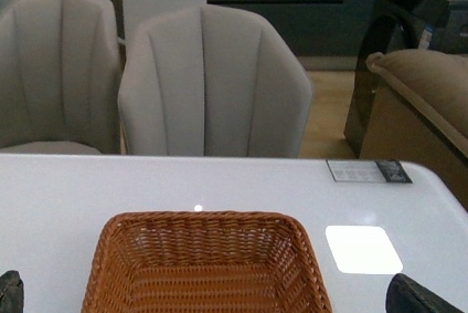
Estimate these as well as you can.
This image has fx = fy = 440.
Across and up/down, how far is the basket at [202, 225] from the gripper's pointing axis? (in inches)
right: 1 in, down: 10 in

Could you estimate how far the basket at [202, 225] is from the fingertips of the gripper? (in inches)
roughly 17 in

